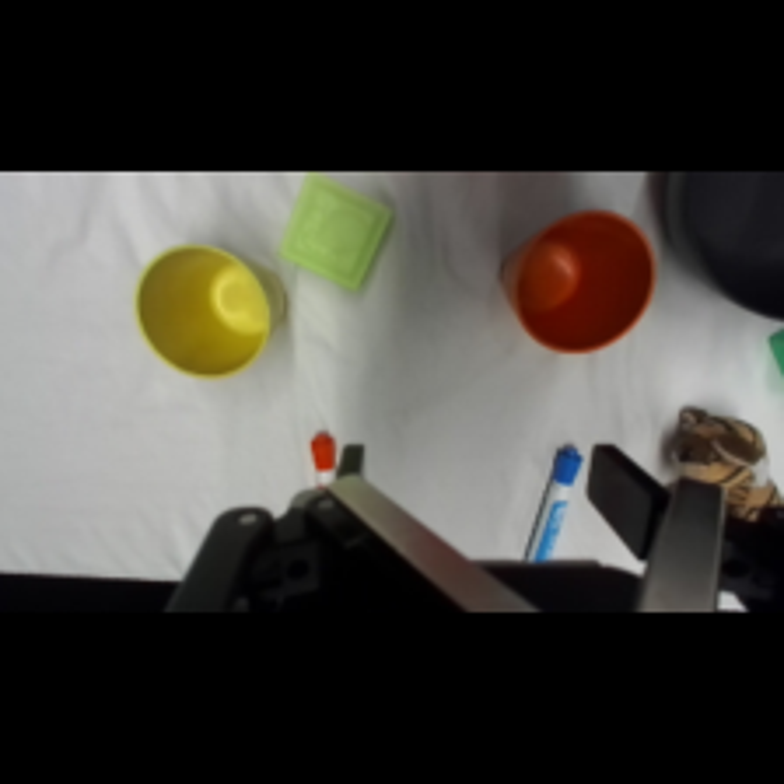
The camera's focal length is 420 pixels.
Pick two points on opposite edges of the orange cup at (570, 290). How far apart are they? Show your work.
Real span: about 9.7 cm
Opposite edges: (522, 323), (647, 240)
Span in pixels = sqrt((647 - 522)^2 + (323 - 240)^2) = 150 px
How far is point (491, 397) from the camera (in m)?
0.347
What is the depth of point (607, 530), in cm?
38.5
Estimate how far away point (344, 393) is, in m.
0.348
